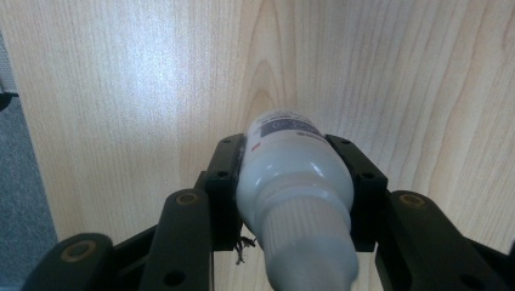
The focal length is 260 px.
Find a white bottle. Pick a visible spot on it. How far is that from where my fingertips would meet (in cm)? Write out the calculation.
Where the fingertips would meet: at (277, 165), depth ≈ 11.2 cm
White bottle: at (295, 189), depth ≈ 6.4 cm
Forward = object depth − fingertip depth = 6.4 − 11.2 = -4.8 cm
Right of the fingertips ≈ 0.0 cm
Down from the fingertips ≈ 0.2 cm
Distance = √(forward² + right² + down²) = √((-4.8)² + 0.0² + 0.2²) = 4.8 cm
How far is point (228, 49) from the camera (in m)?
0.13
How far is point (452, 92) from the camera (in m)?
0.15
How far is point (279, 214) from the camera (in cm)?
6.1
